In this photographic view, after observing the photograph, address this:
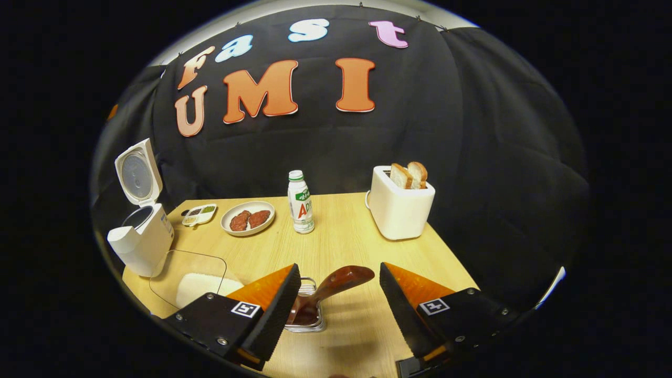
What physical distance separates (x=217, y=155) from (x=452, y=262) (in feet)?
3.374

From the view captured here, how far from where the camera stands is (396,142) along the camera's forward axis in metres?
0.679

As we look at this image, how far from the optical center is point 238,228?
47.4 centimetres

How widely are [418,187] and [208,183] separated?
982 millimetres

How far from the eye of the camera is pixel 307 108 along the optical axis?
595mm

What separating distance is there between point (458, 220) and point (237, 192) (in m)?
1.166

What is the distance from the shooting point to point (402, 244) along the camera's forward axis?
1.322 feet

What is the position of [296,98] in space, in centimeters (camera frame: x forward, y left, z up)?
(56.8, 16.2, 43.1)

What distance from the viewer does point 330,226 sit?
50.1 centimetres

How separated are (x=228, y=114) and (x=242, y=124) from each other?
0.319ft

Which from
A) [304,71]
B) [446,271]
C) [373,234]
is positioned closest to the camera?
[446,271]

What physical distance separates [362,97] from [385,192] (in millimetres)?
479

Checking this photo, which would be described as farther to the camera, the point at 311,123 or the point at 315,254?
the point at 311,123

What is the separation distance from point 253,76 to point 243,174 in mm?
531

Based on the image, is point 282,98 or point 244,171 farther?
point 244,171

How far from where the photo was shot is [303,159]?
0.703 m

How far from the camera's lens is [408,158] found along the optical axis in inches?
28.22

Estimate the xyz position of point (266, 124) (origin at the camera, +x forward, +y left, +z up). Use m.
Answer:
(0.612, 0.295, 0.326)

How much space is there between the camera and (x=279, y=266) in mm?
347

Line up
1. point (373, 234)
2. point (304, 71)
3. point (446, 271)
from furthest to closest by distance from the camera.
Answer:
1. point (304, 71)
2. point (373, 234)
3. point (446, 271)

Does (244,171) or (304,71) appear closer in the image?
(304,71)

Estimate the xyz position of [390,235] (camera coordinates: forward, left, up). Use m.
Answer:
(0.406, -0.138, -0.127)

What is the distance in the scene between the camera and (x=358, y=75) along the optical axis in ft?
1.742
